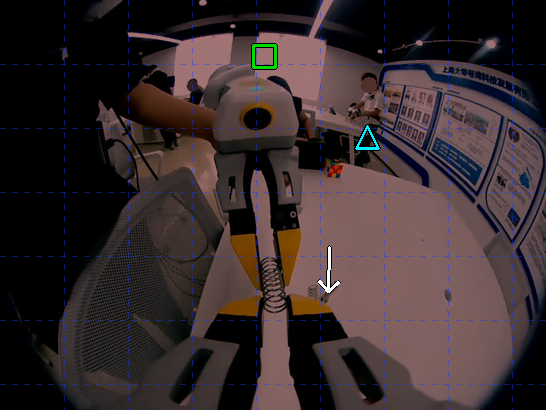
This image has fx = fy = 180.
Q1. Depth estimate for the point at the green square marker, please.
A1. about 3.22 meters

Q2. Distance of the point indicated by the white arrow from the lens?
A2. about 0.26 meters

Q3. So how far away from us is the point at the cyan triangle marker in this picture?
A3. about 2.17 meters

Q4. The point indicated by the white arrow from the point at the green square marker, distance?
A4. about 4.94 meters

